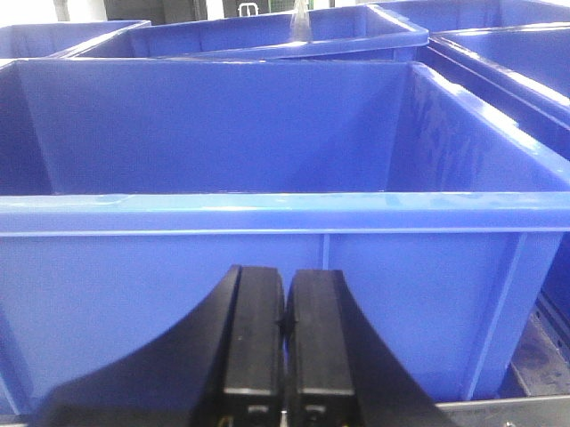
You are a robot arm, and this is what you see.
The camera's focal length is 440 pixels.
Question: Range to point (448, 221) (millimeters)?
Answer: about 217 mm

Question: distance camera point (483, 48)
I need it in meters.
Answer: about 0.694 m

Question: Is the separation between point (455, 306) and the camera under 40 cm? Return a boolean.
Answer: true

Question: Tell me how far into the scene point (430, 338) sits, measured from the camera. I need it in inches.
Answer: about 10.6 in

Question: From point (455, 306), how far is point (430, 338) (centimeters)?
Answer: about 2.6 cm

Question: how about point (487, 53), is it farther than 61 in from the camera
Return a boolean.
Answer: false

